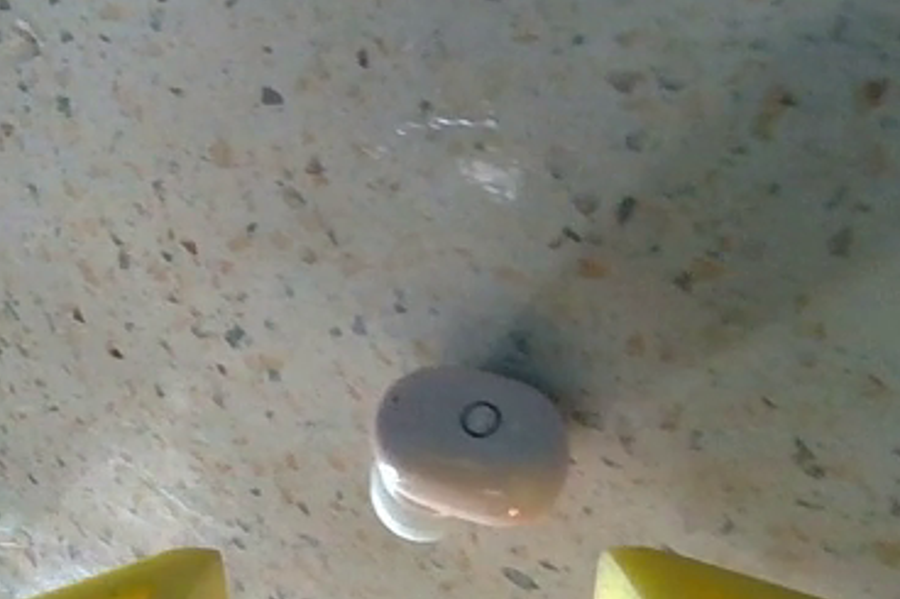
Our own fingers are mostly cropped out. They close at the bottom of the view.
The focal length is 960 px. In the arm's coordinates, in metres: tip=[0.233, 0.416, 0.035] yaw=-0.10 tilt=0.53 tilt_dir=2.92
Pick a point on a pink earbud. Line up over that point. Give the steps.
Pink earbud: pixel (470, 448)
Spot straight below the gripper: (460, 533)
Error right in the picture ≈ 0.000 m
Error up in the picture ≈ 0.010 m
Picture right, in the arm's axes = (cos(yaw), sin(yaw)) = (cos(-0.10), sin(-0.10)) = (0.995, -0.100)
Picture up, in the arm's axes = (-sin(yaw), cos(yaw)) = (0.100, 0.995)
Move = error right × picture right + error up × picture up = 0.000 × (0.995, -0.100) + 0.010 × (0.100, 0.995) = (0.001, 0.010) m
New position = tip + move = (0.233, 0.416) + (0.001, 0.010) = (0.234, 0.426) m
Length of the move = √(0.001² + 0.010²) = 0.010 m
Lined up before the move (within 0.02 m)? 0.010 < 0.02, so yes
